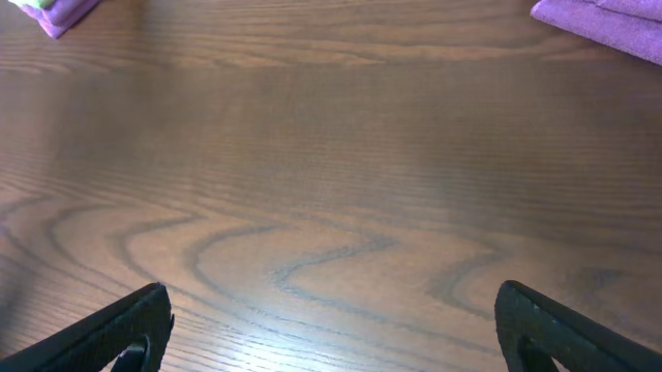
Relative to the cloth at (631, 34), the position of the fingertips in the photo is lower.
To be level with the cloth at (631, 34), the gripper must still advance 8.7 in.
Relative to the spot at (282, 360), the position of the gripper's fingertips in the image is higher.
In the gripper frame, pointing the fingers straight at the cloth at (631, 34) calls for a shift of 9.4 in to the right and 2.7 in up.
